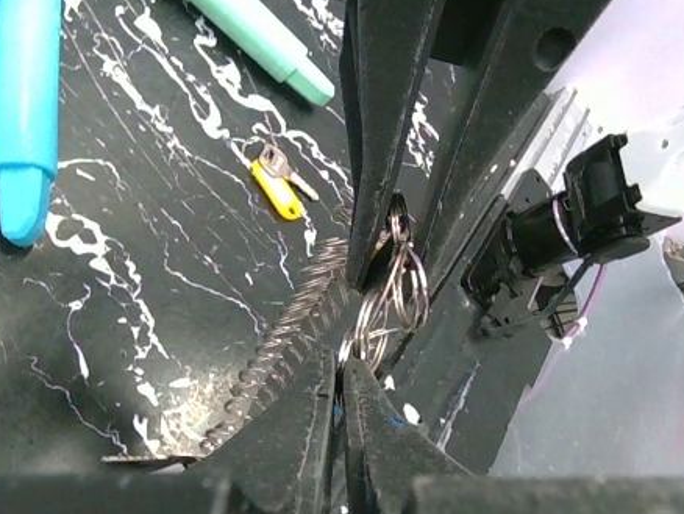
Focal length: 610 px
Prompt: Given the point at (531, 80) and the point at (58, 221), return the one farther from the camera.
Response: point at (58, 221)

Prompt: Looking at this photo, what's the depth of the point at (453, 25)? (Unit: millimeters) Leave out the unit.
Response: 157

Prompt: Depth estimate for the point at (514, 327), please. (Unit: millimeters) Leave out the unit.
Response: 535

Prompt: Which is closer to where the photo was taken from, the point at (75, 236) or the point at (370, 166)?
Response: point at (370, 166)

